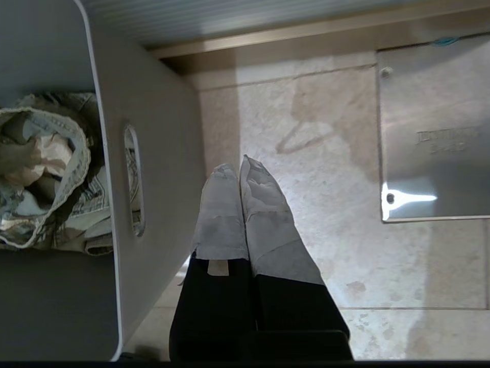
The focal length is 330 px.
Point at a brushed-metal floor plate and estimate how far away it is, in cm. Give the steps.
Location: (447, 128)
Opposite edges: (445, 45), (452, 219)
Span in the image = sqrt((452 - 445)^2 + (219 - 45)^2) = 174 px
Real span ≈ 22.5 cm
Distance from the camera = focal length * real span / span in the image = 330 * 22.5 / 174 = 42.7 cm
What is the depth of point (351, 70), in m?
0.443
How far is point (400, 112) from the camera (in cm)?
43.3
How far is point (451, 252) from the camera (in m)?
0.440
